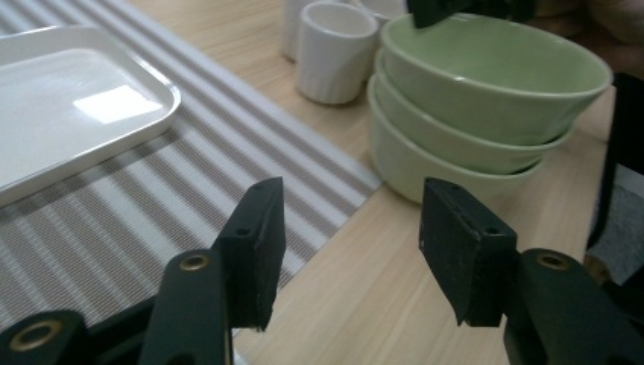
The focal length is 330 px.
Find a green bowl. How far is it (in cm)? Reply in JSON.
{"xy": [503, 79], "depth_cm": 24.1}
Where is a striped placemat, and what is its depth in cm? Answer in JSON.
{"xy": [93, 233], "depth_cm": 18.8}
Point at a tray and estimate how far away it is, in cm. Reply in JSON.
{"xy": [90, 102], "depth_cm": 25.2}
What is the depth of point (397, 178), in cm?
22.5
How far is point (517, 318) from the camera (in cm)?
6.9
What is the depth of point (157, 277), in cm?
17.9
